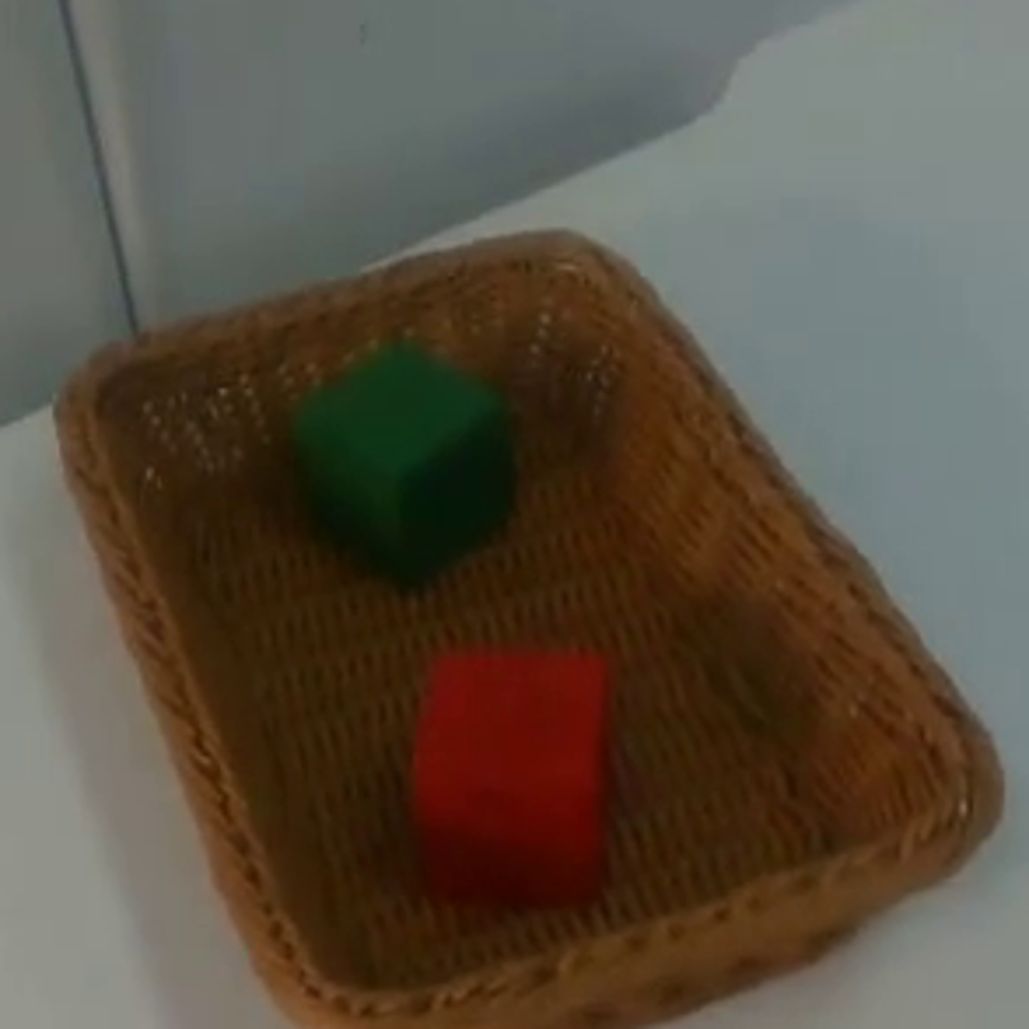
the red cube near <512, 736> → the basket near <799, 768> length:
95 mm.
width of the green cube near <404, 439> in scene:
67 mm.
the basket near <799, 768> physical width:
195 mm.
distance from camera to the red cube near <512, 736>:
564 mm.
object width the red cube near <512, 736>:
50 mm.
the basket near <799, 768> distance to camera:
607 mm.
